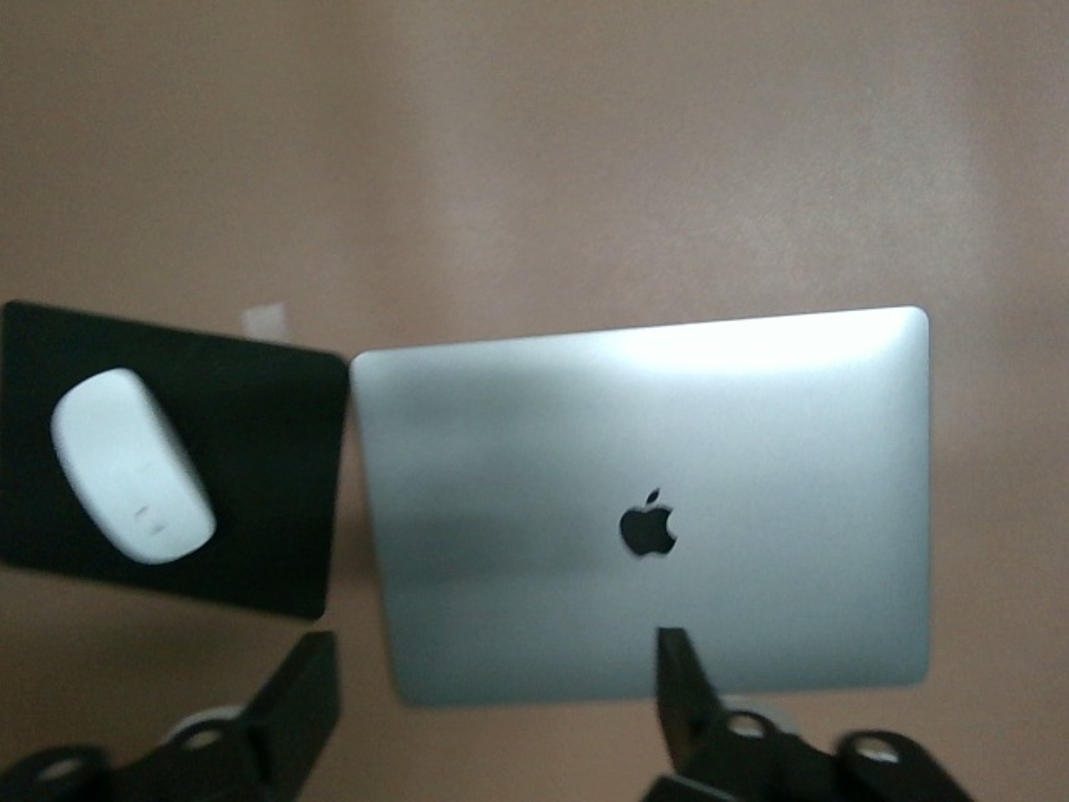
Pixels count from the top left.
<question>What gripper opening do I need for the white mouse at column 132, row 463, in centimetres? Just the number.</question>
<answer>6.1</answer>
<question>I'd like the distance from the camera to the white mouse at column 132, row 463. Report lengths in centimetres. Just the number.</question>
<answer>35.1</answer>
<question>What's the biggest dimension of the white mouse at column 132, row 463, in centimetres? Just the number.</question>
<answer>11.1</answer>
